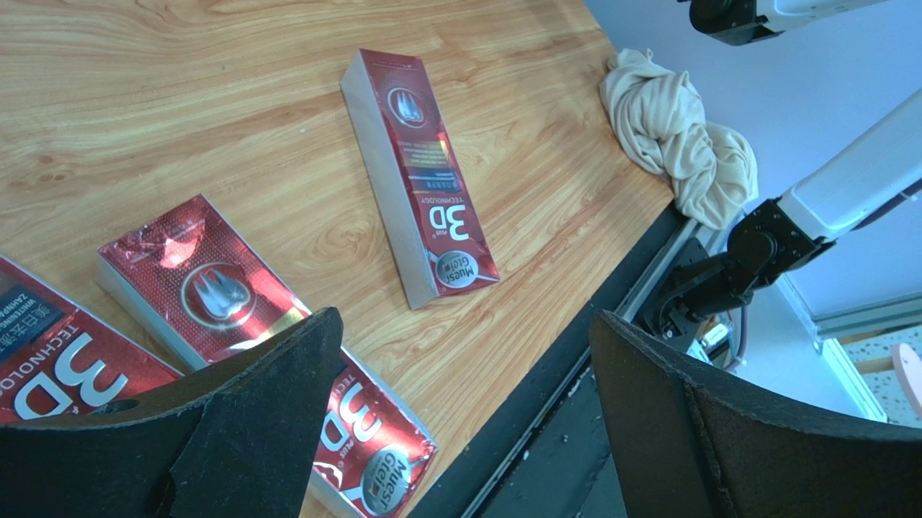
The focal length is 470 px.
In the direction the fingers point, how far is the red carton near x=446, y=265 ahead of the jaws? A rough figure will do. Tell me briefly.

About 12 cm, forward only.

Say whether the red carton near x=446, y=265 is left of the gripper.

yes

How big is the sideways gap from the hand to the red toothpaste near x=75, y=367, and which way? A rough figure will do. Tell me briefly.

About 16 cm left, I think.

